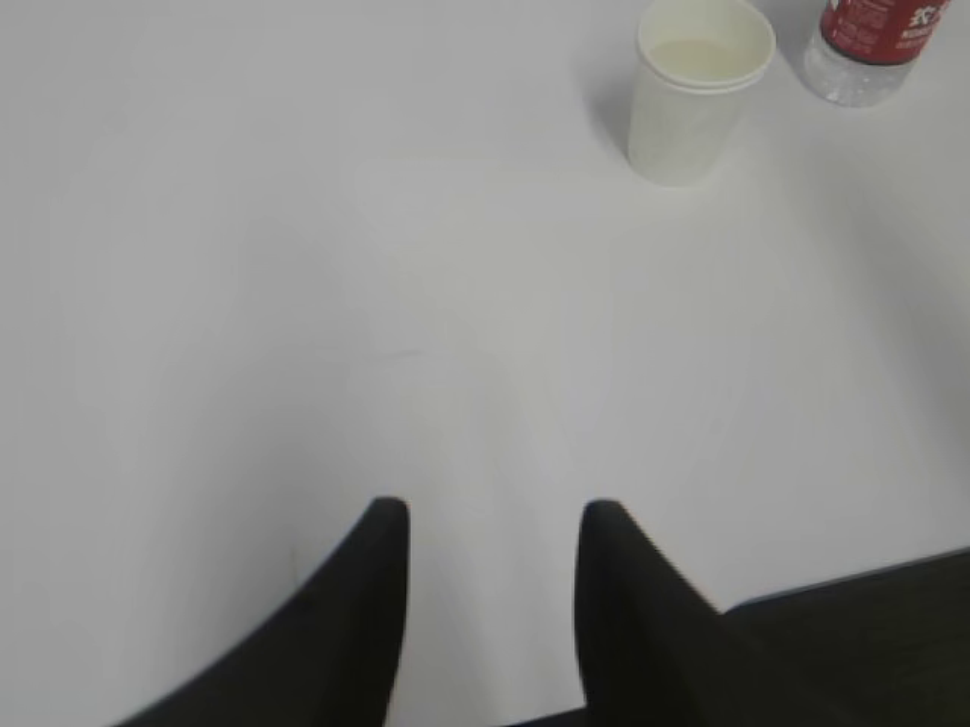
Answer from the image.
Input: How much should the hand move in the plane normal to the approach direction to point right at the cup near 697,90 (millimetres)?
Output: Aligning the claw with the cup near 697,90 in the end effector's frame takes 99 mm to the right and 55 mm up.
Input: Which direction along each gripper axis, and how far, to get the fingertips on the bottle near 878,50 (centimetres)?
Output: Move 21.9 cm to the right, 7.2 cm up and 36.0 cm forward.
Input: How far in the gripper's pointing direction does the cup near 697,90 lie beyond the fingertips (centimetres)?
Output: The cup near 697,90: 28.4 cm.
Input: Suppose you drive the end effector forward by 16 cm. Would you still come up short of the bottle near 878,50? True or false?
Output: True.
